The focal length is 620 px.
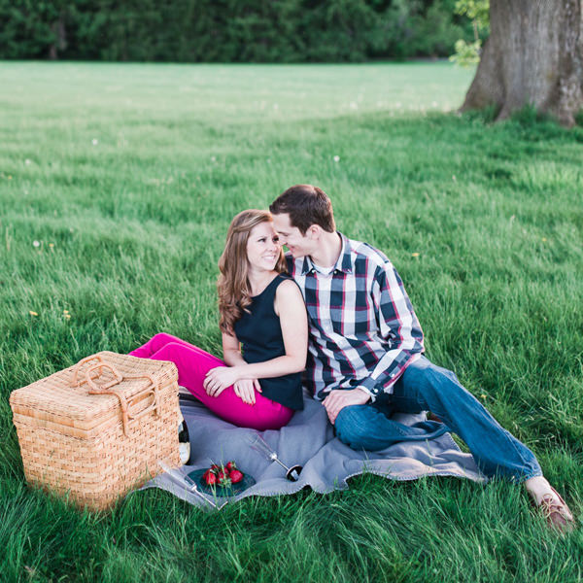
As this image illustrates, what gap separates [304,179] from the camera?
292 inches

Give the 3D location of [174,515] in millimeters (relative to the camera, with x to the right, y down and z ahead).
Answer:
(-473, 904, 2516)

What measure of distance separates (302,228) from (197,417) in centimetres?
118

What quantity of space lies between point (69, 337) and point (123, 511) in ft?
5.68

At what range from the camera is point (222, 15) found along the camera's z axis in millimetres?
52188

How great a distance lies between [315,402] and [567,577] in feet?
5.01

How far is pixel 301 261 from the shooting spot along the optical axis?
3219 mm

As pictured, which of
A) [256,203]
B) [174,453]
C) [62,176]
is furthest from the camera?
[62,176]

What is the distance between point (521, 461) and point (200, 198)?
16.0ft

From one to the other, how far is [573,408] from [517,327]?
0.84 m

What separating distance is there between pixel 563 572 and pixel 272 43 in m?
54.0

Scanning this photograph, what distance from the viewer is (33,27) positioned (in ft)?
165

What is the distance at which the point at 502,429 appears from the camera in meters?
2.69

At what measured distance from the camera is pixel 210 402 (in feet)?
11.0

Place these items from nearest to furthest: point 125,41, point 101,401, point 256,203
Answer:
1. point 101,401
2. point 256,203
3. point 125,41

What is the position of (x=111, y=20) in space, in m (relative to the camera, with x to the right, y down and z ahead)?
(-14.77, -22.17, 51.06)

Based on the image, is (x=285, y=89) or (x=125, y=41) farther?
(x=125, y=41)

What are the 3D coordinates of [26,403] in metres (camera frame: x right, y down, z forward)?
(-1.07, 0.45, 2.52)

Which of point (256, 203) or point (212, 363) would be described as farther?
point (256, 203)

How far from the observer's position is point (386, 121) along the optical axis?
1142 centimetres

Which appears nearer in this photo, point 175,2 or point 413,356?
point 413,356

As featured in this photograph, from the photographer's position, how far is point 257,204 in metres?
6.38

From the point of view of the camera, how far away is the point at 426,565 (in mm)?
2191
